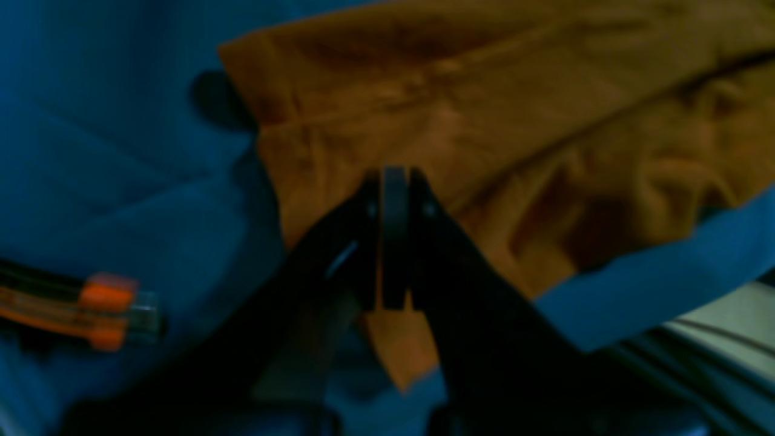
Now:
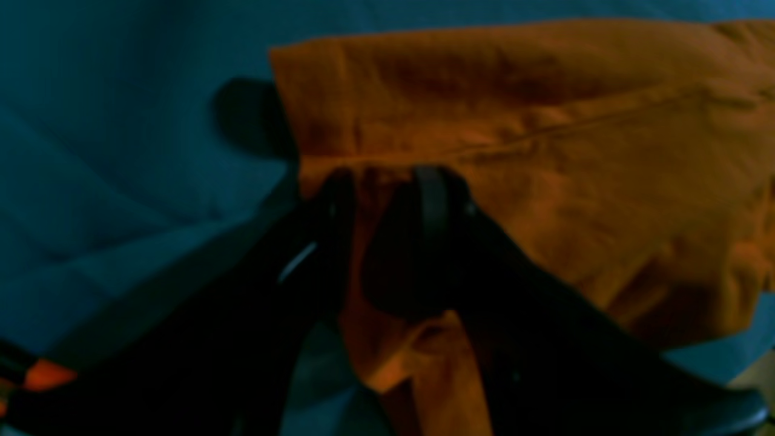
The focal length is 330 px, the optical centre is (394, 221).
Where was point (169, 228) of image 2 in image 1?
[174, 186]
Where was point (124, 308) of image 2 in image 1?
[150, 244]
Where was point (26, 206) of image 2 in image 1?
[81, 177]
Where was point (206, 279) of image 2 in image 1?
[203, 221]
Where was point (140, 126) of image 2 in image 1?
[147, 114]
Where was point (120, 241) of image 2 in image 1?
[143, 197]
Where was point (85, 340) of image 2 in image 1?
[127, 267]
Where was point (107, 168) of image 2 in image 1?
[129, 146]
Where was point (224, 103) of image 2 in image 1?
[202, 91]
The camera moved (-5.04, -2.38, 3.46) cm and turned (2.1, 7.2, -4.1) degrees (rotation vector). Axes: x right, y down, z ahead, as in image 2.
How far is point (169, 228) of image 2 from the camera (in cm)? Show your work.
Same point in image 1: (174, 186)
Lens distortion: small
With the camera's turn undone = (174, 186) rotated by (-2.1, -7.2, 4.1) degrees = (113, 177)
Disparity in x = 113 − 169 = -56 px
Pixels from centre = 113 − 394 = -281 px
Depth = (focal length × move right − pixels from centre × move ahead) ÷ disparity = (330 × (-5.04) − (-281) × 3.46) ÷ (-56) = (-1663.2 − (-972.26)) ÷ (-56) = -690.94 ÷ (-56) = 12.3 cm
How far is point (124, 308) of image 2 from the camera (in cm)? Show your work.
Same point in image 1: (150, 244)
Lens distortion: small
With the camera's turn undone = (150, 244) rotated by (-2.1, -7.2, 4.1) degrees = (77, 238)
Disparity in y = 238 − 308 = -70 px
Pixels from centre = 238 − 221 = 17 px
Depth = (focal length × move down − pixels from centre × move ahead) ÷ disparity = (330 × (-2.38) − 17 × 3.46) ÷ (-70) = (-785.4 − 58.82) ÷ (-70) = -844.22 ÷ (-70) = 12.1 cm
